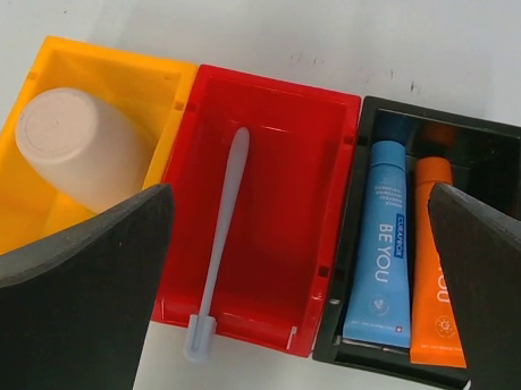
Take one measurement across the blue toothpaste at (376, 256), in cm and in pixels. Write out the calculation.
Physical size ~ 14.4 cm
Edge pixels: (376, 143), (376, 342)
Size in the image = 342 - 143 = 199 px
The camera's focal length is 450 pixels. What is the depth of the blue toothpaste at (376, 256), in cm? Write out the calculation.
Distance from the camera = focal length * physical size / size in the image = 450 * 14.4 / 199 = 32.6 cm
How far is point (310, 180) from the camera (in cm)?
37.4
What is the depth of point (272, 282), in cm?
34.5
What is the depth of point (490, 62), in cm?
41.4
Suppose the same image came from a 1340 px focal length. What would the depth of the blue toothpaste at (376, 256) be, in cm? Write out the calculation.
Distance from the camera = focal length * physical size / size in the image = 1340 * 14.4 / 199 = 97.0 cm
